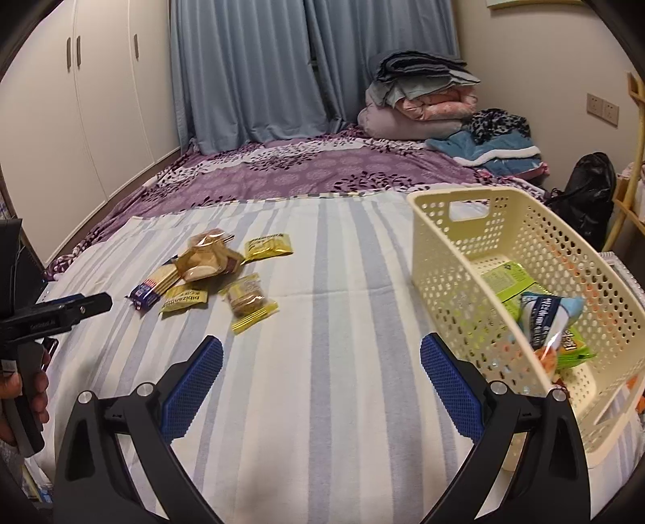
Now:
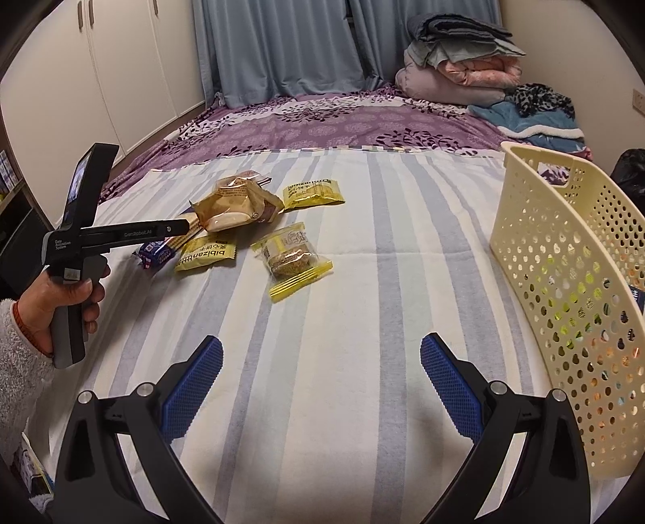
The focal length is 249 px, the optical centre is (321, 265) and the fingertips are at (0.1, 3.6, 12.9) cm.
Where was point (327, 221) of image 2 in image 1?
[277, 270]
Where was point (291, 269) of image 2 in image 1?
[247, 309]
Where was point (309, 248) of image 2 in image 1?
[261, 292]
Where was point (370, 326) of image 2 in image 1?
[304, 349]
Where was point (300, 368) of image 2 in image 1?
[254, 380]
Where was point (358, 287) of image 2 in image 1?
[297, 321]
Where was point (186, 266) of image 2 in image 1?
[170, 308]
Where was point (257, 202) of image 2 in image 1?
[221, 258]
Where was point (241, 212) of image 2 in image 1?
[210, 265]
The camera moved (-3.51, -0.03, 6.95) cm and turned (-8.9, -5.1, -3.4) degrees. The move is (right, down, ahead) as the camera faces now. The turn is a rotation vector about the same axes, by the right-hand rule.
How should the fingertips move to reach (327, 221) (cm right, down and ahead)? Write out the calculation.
Match in image 1: (277, 270)
Lens distortion: small
With the camera's turn undone = (277, 270) rotated by (8.9, 5.1, 3.4) degrees = (300, 229)
Disparity in x = 300 - 327 = -27 px
Pixels from centre = 300 - 321 = -21 px
Depth = (focal length * move right - pixels from centre * move ahead) / disparity = (249 * (-3.51) - (-21) * 6.95) / (-27) = (-873.99 - (-145.95)) / (-27) = -728.04 / (-27) = 27.0 cm
Right of the camera = (x - centre x) * depth / focal length = (327 - 321) * 27.0 / 249 = 0.7 cm
Down from the camera = (y - centre y) * depth / focal length = (221 - 265) * 27.0 / 249 = -4.8 cm
From the fingertips = (right, down, depth) - fingertips = (0.7, -4.8, 27.0) - (0.1, 3.6, 12.9) = (0.6, -8.4, 14.1) cm
Between the fingers? no
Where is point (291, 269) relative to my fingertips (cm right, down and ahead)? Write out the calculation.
Match in image 1: (247, 309)
Lens distortion: too large to triangulate
Depth by eye ~ 20.7 cm
Right of the camera = (x - centre x) * depth / focal length = (291 - 321) * 20.7 / 249 = -2.5 cm
Down from the camera = (y - centre y) * depth / focal length = (269 - 265) * 20.7 / 249 = 0.3 cm
From the fingertips = (right, down, depth) - fingertips = (-2.5, 0.3, 20.7) - (0.1, 3.6, 12.9) = (-2.6, -3.3, 7.8) cm
Between the fingers? no
